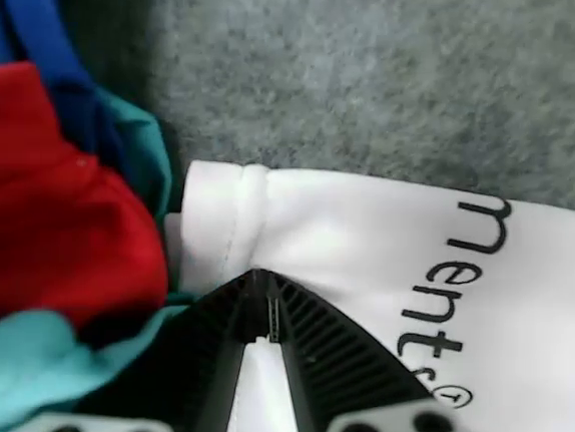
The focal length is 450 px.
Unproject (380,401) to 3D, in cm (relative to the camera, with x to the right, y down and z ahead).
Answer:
(1.7, 3.3, 8.3)

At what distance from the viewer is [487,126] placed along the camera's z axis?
113 mm

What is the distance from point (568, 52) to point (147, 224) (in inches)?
4.12

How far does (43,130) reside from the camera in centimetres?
8.4

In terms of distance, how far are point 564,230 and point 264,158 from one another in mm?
80

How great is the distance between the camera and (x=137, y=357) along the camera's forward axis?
0.302 feet

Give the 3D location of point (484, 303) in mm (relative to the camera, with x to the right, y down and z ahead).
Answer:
(54, 24, 126)

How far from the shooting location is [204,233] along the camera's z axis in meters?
0.12

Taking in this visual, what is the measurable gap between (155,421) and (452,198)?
8.5 cm

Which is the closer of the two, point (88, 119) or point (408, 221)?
point (88, 119)

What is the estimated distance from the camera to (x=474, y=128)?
0.11 meters

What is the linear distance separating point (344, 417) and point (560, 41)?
97mm

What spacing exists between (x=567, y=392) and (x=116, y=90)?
14.8 cm

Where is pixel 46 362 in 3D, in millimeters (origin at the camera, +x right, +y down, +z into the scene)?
(-40, 24, 76)

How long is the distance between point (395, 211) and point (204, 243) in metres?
0.05

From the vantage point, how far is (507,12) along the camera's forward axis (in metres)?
0.10

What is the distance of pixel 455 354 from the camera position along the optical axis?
12.9 centimetres

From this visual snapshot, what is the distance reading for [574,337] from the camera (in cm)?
12.8

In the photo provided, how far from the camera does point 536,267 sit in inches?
4.81

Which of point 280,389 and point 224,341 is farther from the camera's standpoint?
point 280,389
